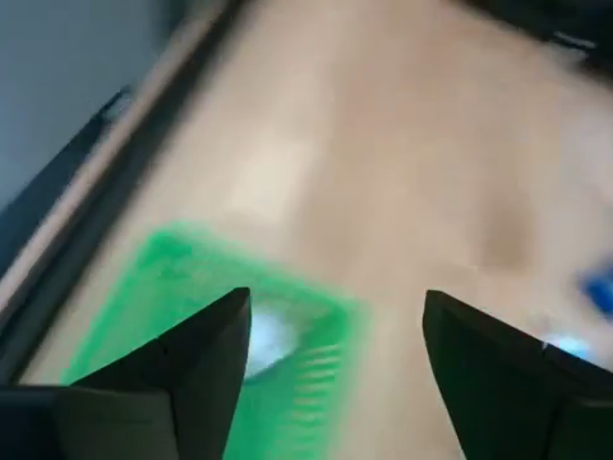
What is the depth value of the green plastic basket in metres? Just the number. 0.232
